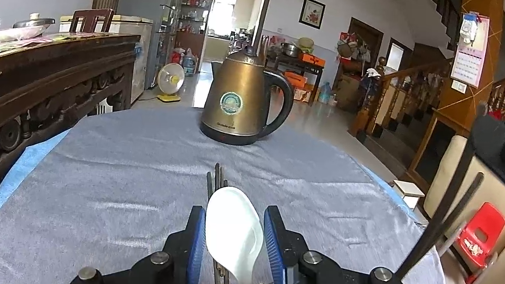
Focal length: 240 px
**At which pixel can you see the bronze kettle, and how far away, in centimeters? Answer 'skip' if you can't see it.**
(x=243, y=102), 54.4 centimetres

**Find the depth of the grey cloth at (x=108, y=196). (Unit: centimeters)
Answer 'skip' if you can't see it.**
roughly 32.7 centimetres

